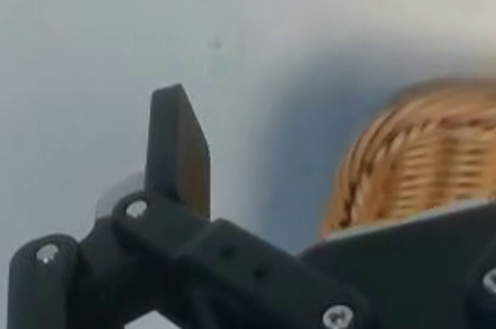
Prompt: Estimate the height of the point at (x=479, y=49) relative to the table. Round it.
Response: It's 0 cm up.

